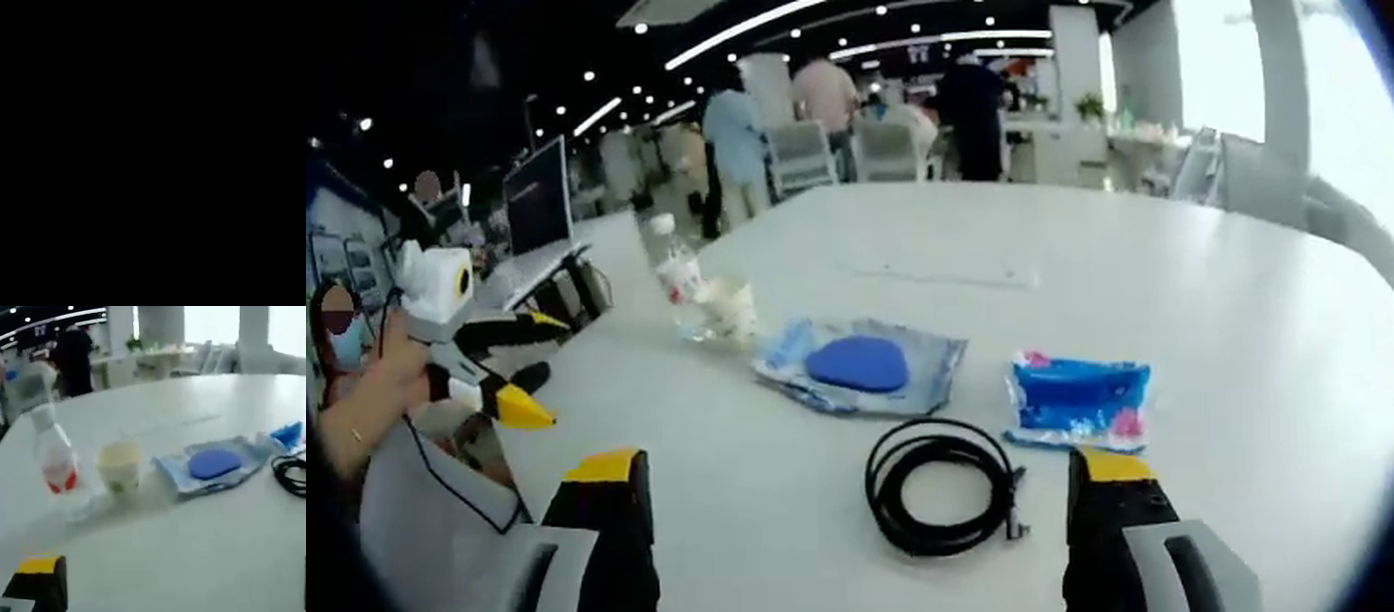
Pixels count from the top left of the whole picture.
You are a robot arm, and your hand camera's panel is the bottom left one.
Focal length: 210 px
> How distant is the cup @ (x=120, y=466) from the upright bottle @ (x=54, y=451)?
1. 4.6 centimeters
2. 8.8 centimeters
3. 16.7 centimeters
2
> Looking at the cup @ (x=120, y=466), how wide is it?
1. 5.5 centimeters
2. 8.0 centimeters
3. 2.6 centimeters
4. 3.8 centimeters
1
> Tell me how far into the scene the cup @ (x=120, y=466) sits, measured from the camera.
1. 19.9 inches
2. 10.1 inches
2
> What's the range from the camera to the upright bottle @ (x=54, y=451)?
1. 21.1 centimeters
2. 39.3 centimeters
1
